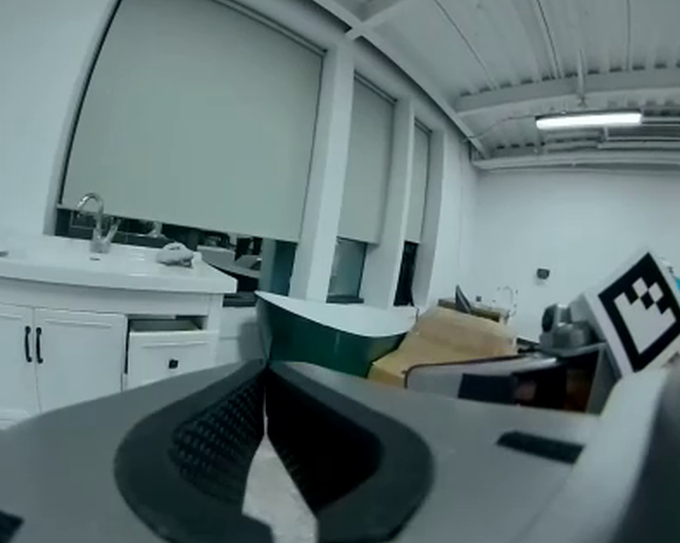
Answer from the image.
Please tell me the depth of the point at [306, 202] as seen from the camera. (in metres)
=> about 1.69 m
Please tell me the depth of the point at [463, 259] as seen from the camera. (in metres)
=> about 3.59 m
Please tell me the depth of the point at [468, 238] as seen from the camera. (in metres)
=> about 3.65 m
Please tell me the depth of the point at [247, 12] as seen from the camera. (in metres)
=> about 1.09 m
